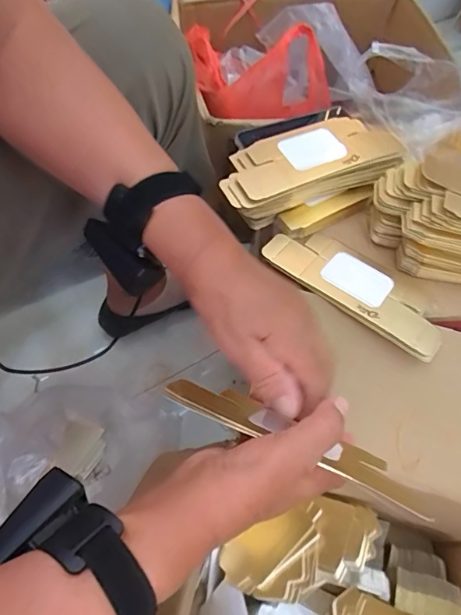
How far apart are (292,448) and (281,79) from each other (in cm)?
59.1

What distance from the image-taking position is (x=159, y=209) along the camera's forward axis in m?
0.33

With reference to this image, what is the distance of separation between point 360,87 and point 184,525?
0.59 m

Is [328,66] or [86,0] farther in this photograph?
[328,66]

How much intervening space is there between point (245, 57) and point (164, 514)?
79.7cm

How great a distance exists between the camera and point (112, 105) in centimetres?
33.8

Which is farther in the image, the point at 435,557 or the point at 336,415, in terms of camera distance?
the point at 435,557

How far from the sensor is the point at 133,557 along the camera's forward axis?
247mm

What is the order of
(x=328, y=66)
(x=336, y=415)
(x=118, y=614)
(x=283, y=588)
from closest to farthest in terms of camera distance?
1. (x=118, y=614)
2. (x=336, y=415)
3. (x=283, y=588)
4. (x=328, y=66)

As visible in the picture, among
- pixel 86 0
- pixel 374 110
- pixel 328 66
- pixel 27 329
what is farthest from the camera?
pixel 27 329

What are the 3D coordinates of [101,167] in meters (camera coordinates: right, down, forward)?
(-0.093, -0.100, 0.335)

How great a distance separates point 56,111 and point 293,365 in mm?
241

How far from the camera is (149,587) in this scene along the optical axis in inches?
9.57

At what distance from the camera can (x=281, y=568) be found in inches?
21.00

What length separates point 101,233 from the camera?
380 mm

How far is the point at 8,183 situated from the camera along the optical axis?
1.303ft

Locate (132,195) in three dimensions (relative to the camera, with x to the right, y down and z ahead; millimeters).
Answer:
(-71, -81, 338)

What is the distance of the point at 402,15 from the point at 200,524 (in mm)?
911

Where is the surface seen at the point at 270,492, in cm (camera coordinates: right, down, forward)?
(2.4, 11.2, 28.3)

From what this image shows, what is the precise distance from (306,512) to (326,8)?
698mm

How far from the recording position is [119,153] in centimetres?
33.5

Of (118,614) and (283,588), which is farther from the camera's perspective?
(283,588)

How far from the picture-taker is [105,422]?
726 millimetres
